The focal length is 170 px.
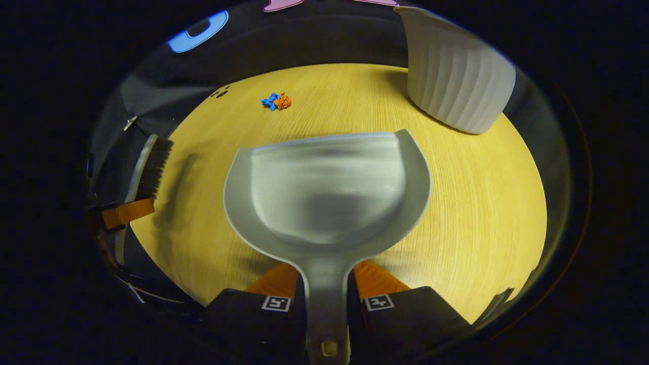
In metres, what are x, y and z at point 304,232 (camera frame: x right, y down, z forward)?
(-0.019, 0.049, 0.144)

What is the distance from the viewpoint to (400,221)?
126 mm

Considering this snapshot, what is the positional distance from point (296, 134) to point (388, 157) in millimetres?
128

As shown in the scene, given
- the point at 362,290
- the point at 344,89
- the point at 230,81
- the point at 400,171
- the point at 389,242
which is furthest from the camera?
the point at 230,81

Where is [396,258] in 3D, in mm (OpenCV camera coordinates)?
(64, 73, 122)

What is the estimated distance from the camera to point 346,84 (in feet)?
0.882

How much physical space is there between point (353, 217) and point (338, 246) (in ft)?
0.106

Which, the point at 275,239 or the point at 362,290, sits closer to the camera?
the point at 362,290

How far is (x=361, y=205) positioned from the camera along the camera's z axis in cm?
14.7

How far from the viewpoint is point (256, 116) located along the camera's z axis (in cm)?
25.6

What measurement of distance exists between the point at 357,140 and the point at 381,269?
5.66 inches

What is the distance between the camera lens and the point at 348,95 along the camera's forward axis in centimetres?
24.4

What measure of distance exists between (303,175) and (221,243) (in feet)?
0.446

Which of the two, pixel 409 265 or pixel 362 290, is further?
pixel 409 265

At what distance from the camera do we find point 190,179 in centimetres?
21.3

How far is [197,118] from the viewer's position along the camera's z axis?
0.339 m

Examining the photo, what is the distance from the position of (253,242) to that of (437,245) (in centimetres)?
16.6

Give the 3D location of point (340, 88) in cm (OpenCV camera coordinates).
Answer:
(3.1, -21.9, 26.2)

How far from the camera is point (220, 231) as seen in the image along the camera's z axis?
0.159m

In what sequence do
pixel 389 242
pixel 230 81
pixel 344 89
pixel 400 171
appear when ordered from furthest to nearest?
pixel 230 81
pixel 344 89
pixel 400 171
pixel 389 242

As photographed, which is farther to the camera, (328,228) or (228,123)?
(228,123)

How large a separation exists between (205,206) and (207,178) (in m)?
0.054
